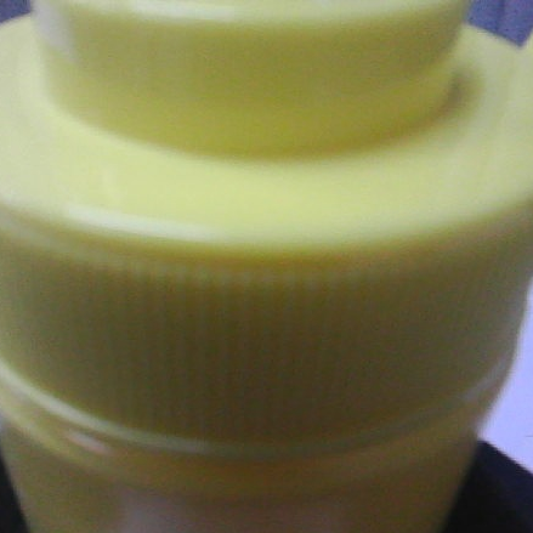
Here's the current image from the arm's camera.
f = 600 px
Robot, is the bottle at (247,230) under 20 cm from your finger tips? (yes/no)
Yes.
